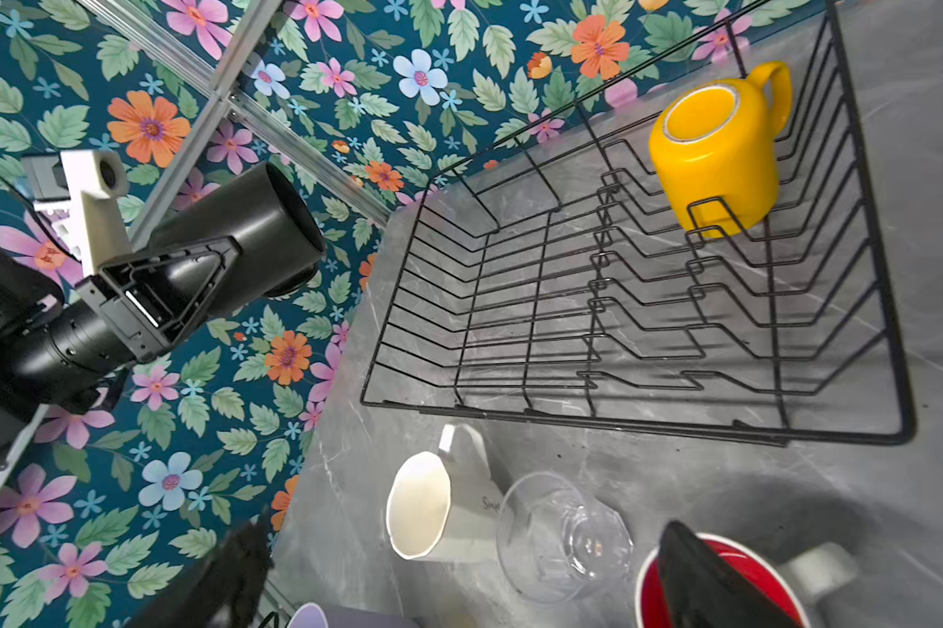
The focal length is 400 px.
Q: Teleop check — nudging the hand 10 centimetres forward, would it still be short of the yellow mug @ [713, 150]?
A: Yes
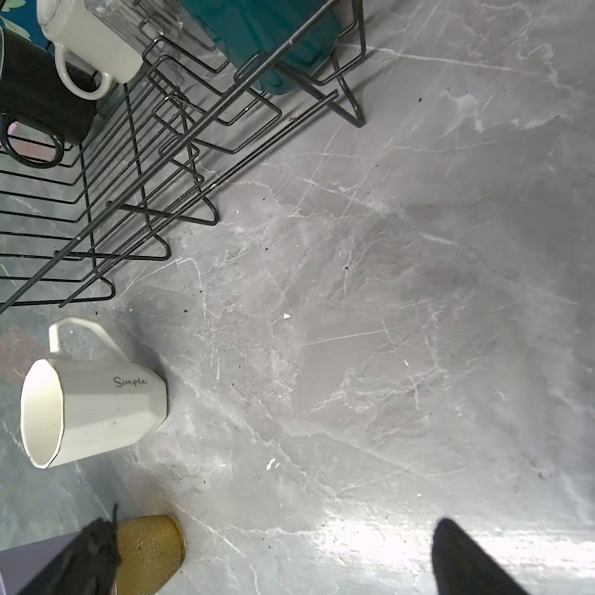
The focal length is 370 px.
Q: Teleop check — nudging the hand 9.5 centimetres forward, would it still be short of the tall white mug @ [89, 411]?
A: Yes
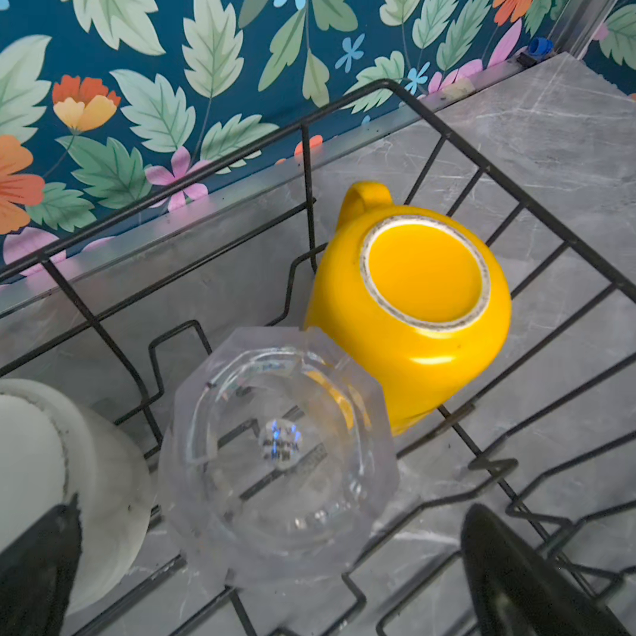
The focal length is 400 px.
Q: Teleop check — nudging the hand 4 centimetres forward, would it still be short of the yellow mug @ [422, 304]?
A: Yes
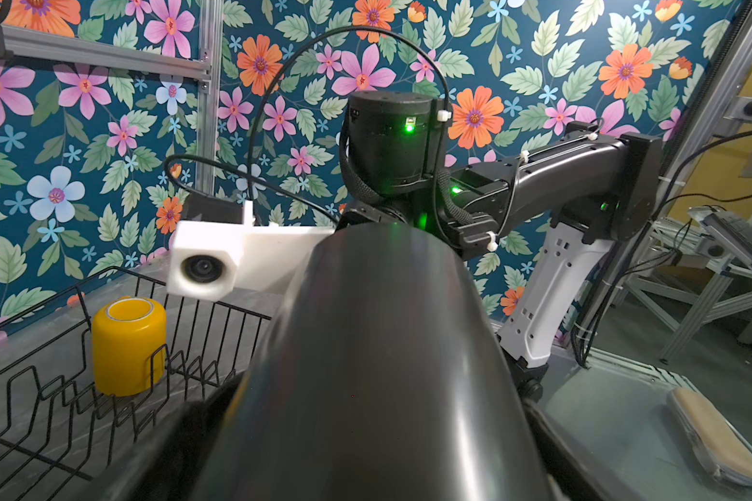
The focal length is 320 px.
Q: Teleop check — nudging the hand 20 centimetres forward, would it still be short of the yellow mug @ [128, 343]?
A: Yes
